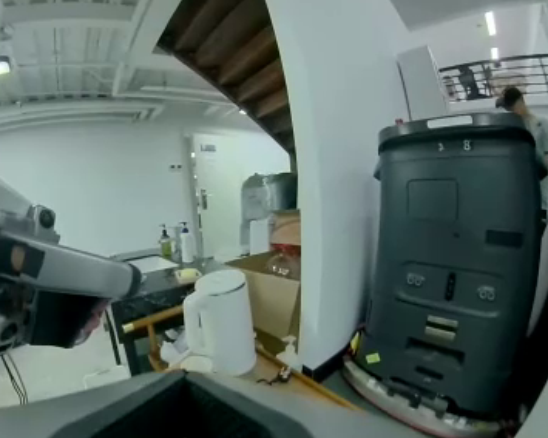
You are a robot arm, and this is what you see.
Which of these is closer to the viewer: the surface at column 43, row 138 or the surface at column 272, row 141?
the surface at column 43, row 138

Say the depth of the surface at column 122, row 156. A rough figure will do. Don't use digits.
two hundred seventy centimetres

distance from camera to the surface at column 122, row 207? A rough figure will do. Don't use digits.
two hundred sixty-six centimetres

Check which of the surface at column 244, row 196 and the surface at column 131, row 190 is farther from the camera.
the surface at column 131, row 190

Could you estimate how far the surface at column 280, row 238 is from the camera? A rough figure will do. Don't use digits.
one hundred sixty centimetres

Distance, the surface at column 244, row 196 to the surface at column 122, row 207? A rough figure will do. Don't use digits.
one hundred seventy-one centimetres

